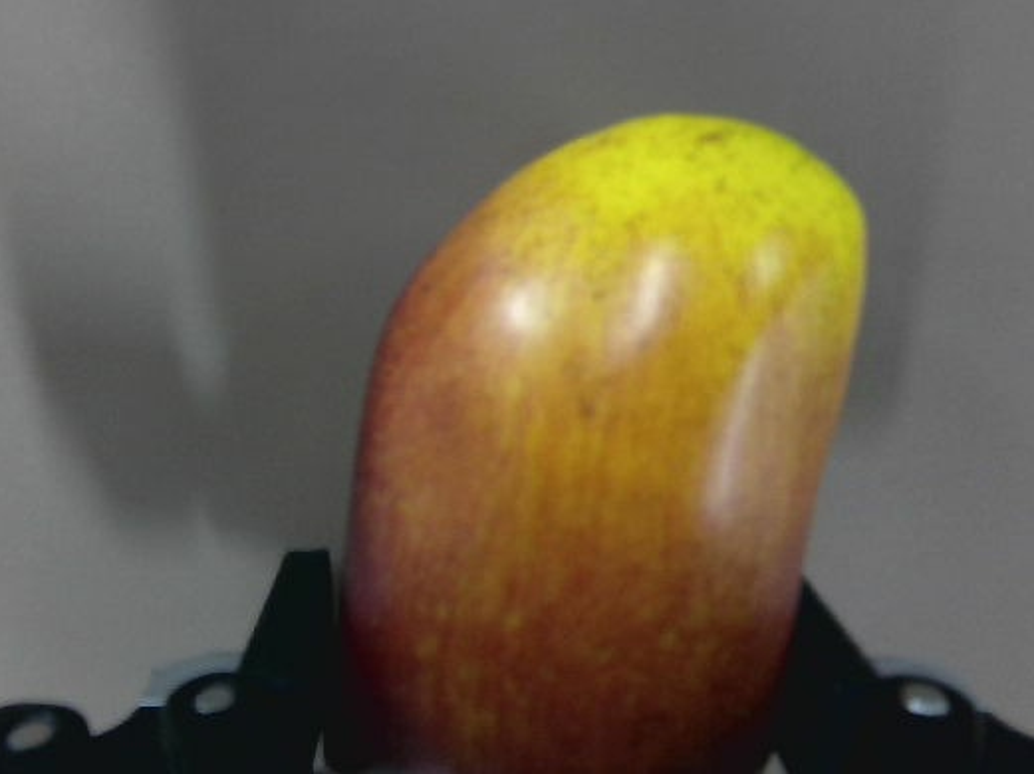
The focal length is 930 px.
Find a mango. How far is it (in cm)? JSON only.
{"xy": [596, 457], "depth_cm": 11.1}
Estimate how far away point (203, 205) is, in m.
0.150
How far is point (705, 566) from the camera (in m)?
0.113
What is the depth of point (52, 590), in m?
0.168
